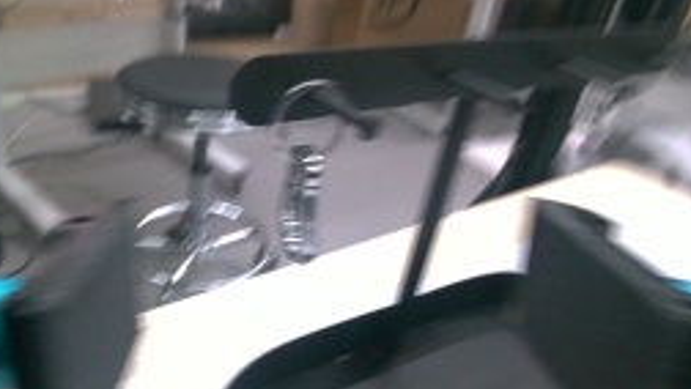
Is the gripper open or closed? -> Open
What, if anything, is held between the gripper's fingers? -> The gripper isn't holding anything.
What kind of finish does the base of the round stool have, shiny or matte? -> Shiny, like chrome
For my depth test, please say which of the spot at pixel [100, 173] and the tray at [245, 387] is the farther object. -> spot at pixel [100, 173]
Please report the distance between the lens and the spot at pixel [516, 228]. [feet] Digits only. -> 1.8
